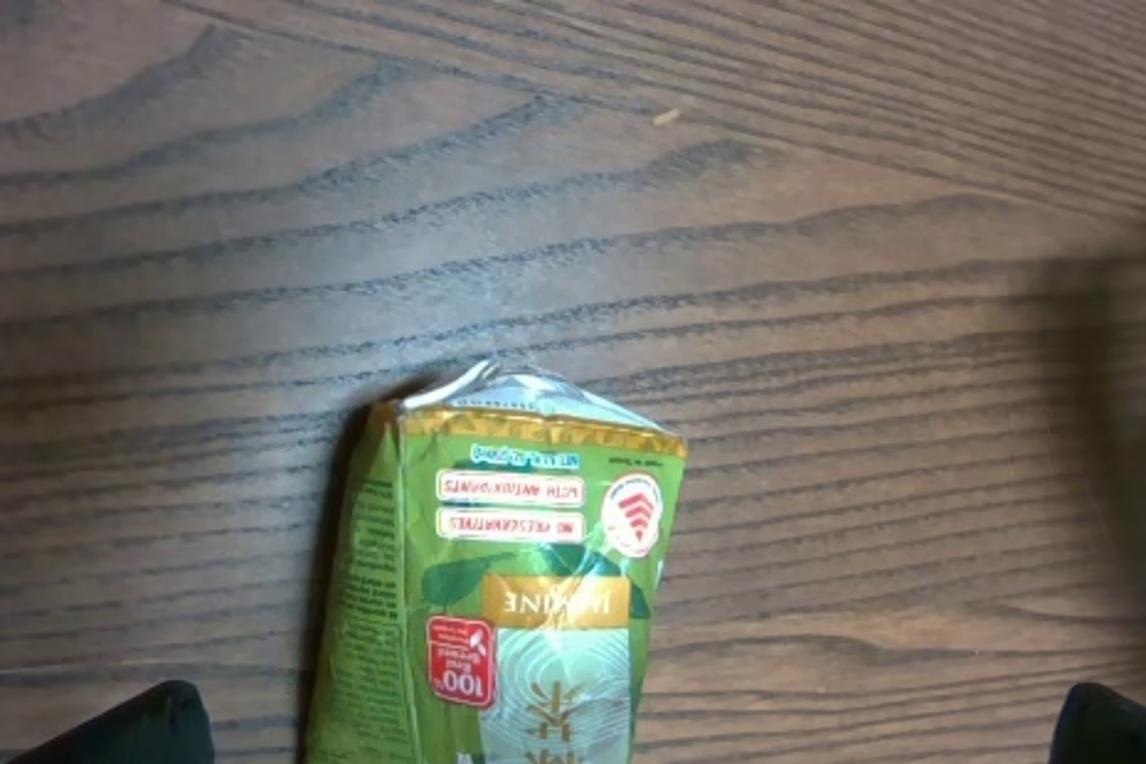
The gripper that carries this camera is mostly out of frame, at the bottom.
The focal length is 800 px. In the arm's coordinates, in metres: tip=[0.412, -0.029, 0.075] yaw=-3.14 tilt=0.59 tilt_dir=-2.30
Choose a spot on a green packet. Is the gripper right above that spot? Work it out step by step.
Green packet: pixel (511, 496)
Going straight down, the gripper lands at: (514, 646)
Error right in the image ≈ 0.000 m
Error up in the image ≈ 0.025 m
Image right, in the arm's axes = (cos(yaw), sin(yaw)) = (cos(-3.14), sin(-3.14)) = (-1.000, -0.002)
Image up, in the arm's axes = (-sin(yaw), cos(yaw)) = (0.002, -1.000)
Move = error right × image right + error up × image up = 0.000 × (-1.000, -0.002) + 0.025 × (0.002, -1.000) = (0.000, -0.025) m
Target = tip + move = (0.412, -0.029) + (0.000, -0.025) = (0.412, -0.054) m
Distance to move = √(0.000² + (-0.025)²) = 0.025 m
Lined up (within 0.02 m)? 0.025 ≥ 0.02, so no
